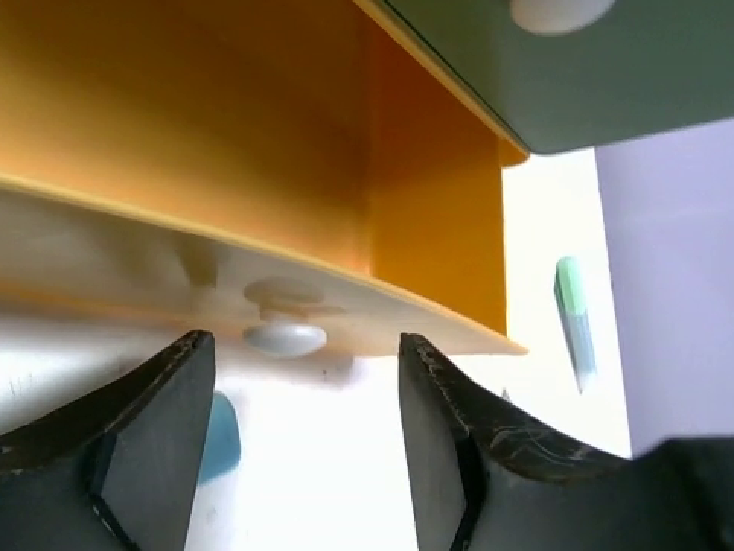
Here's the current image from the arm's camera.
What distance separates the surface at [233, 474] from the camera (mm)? 185 millimetres
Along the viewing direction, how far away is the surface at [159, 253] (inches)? 4.0 inches
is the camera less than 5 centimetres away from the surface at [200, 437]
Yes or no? no
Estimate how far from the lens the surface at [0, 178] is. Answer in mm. 71 millimetres
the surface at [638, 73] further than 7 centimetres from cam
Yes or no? yes
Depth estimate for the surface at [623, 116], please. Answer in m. 0.189 metres
